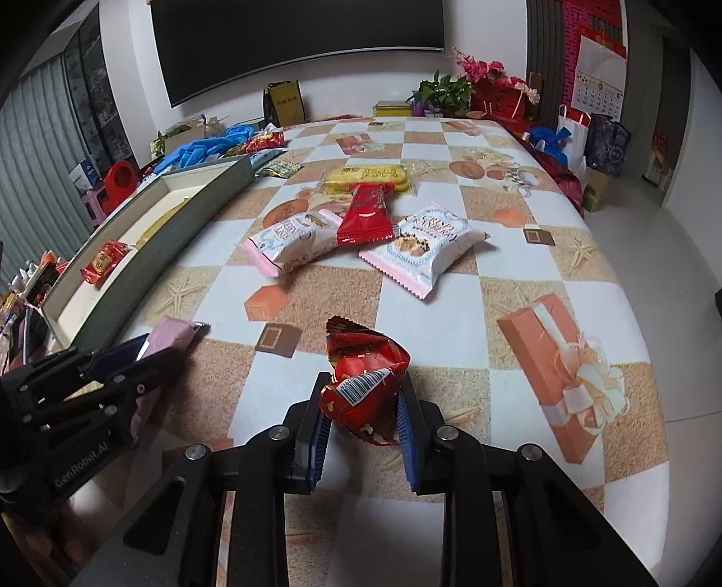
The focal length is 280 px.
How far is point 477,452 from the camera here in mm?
66

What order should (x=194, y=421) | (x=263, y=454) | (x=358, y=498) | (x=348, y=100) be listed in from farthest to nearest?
1. (x=348, y=100)
2. (x=194, y=421)
3. (x=358, y=498)
4. (x=263, y=454)

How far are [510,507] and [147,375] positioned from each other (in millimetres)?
162

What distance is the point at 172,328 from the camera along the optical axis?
5.69 inches

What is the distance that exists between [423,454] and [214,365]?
12.7cm

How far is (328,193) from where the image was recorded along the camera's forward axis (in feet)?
0.811

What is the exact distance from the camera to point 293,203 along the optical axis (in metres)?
0.244

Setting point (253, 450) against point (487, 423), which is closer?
point (253, 450)

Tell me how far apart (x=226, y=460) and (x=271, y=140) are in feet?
1.455

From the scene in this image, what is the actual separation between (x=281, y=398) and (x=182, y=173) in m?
0.386

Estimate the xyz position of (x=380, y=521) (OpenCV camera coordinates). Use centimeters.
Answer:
(0.7, 8.6, 8.8)

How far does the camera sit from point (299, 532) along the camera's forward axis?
0.087 m

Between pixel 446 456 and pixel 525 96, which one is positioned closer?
pixel 446 456

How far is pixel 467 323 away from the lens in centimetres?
14.5

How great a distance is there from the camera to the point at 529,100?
2.841 feet

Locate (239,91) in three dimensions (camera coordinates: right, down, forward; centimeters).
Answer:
(-80.7, -140.6, 125.9)

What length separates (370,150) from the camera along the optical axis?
32.0 centimetres

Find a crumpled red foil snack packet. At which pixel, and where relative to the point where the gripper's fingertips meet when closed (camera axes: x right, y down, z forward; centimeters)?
(366,384), offset (0.0, -1.1, -3.8)
